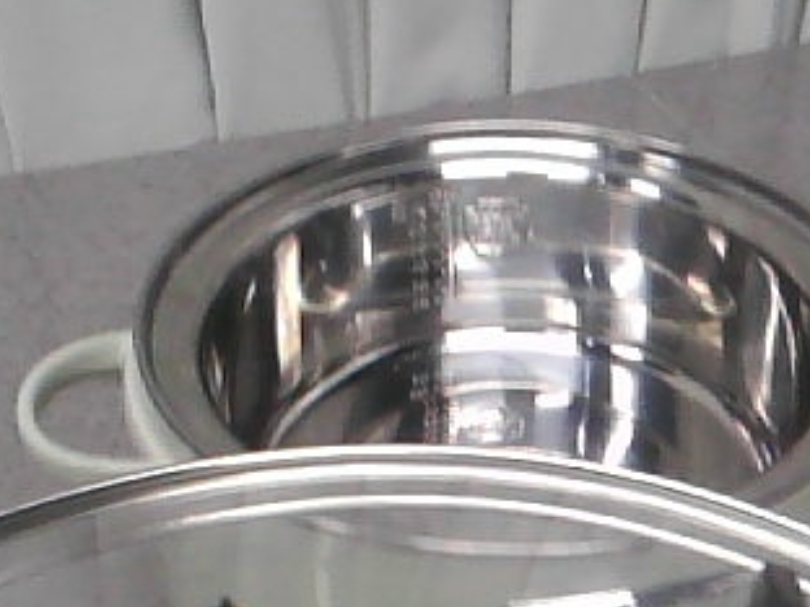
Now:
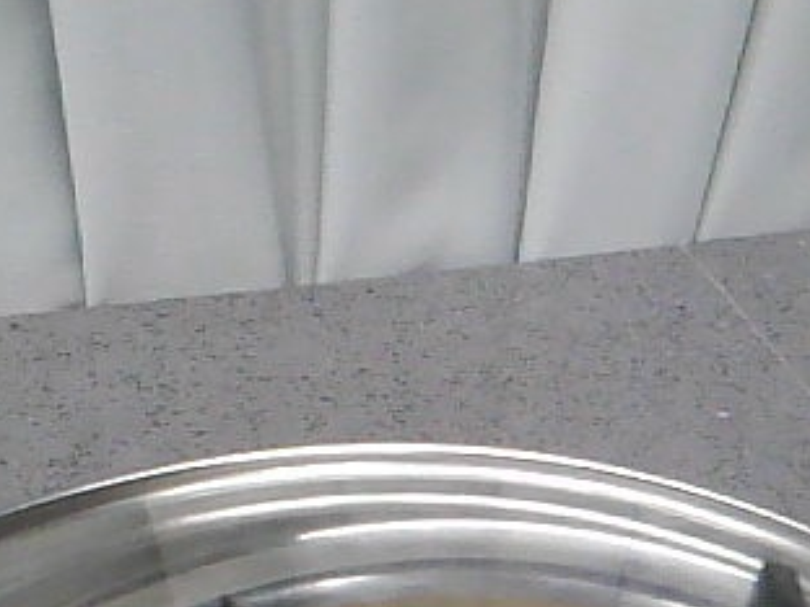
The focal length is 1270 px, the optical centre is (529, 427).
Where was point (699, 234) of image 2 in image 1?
[640, 65]
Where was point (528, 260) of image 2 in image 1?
[518, 91]
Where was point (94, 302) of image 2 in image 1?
[224, 137]
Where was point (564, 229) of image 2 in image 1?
[541, 63]
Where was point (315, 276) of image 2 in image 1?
[369, 109]
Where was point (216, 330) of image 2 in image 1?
[308, 145]
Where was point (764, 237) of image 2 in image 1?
[689, 61]
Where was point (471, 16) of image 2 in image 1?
out of view
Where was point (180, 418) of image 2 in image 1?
hidden
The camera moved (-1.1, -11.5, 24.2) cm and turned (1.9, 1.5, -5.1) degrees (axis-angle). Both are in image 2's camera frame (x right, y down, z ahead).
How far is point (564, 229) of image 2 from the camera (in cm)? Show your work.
Same point in image 1: (541, 63)
Lens distortion: small
With the camera's turn undone = (541, 63) rotated by (-1.9, -1.5, 5.1) degrees = (538, 109)
Disparity in y = 109 - 229 = -120 px
Pixels from centre = 109 - 427 = -318 px
Depth = (focal length * move down - pixels from centre * move ahead) / disparity = (1270 * (-11.5) - (-318) * 24.2) / (-120) = (-14605 - (-7695.6)) / (-120) = -6909.4 / (-120) = 57.6 cm
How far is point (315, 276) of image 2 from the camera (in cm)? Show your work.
Same point in image 1: (369, 109)
Lens distortion: small
With the camera's turn undone = (369, 109) rotated by (-1.9, -1.5, 5.1) degrees = (364, 138)
Disparity in y = 138 - 276 = -138 px
Pixels from centre = 138 - 427 = -289 px
Depth = (focal length * move down - pixels from centre * move ahead) / disparity = (1270 * (-11.5) - (-289) * 24.2) / (-138) = (-14605 - (-6993.8)) / (-138) = -7611.2 / (-138) = 55.2 cm
